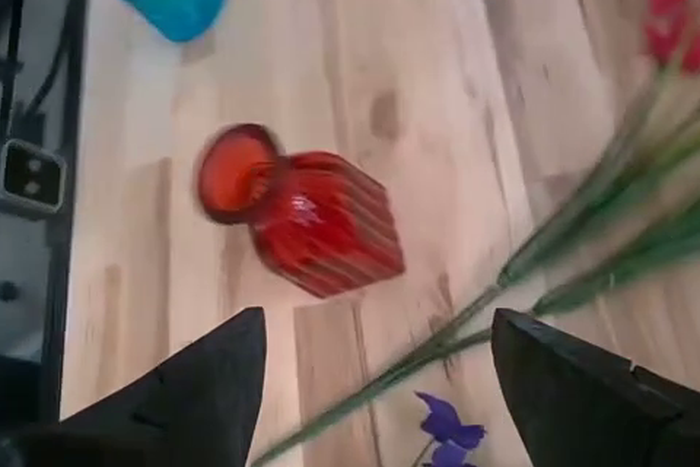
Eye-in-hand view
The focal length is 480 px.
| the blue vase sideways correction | 123 mm left. |
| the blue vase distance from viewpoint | 324 mm. |
